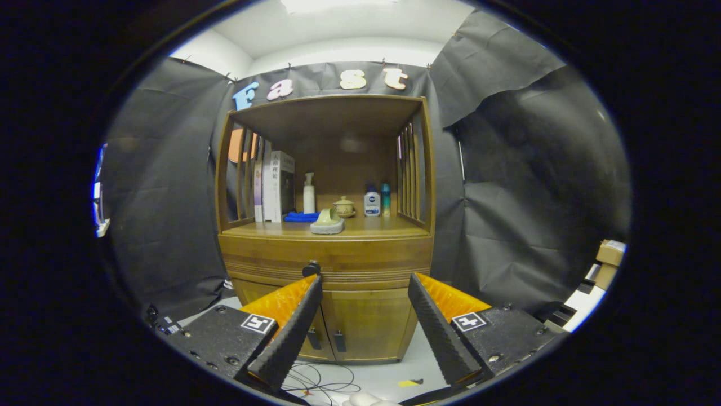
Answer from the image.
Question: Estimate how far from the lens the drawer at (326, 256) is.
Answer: 15.4 in.

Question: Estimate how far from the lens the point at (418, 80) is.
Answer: 39.3 in.

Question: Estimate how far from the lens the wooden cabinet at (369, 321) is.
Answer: 17.0 in.

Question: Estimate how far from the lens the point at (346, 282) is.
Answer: 15.8 in.

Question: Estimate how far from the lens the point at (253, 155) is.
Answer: 22.8 in.

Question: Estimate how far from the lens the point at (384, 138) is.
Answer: 29.0 in.

